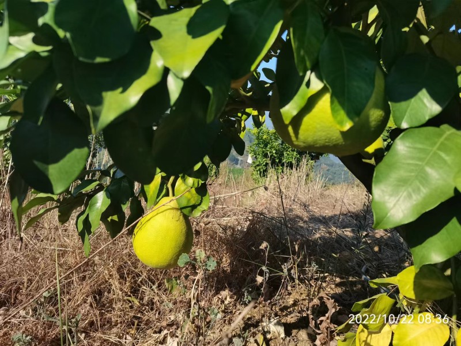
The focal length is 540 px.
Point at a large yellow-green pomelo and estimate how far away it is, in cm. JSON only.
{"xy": [325, 128], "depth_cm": 66.1}
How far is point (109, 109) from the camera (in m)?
0.560
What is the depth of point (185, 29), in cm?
57.9
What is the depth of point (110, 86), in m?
0.568
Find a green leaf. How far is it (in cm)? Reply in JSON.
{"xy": [348, 73], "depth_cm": 62.8}
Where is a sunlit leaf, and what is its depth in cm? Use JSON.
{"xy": [424, 284], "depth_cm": 92.8}
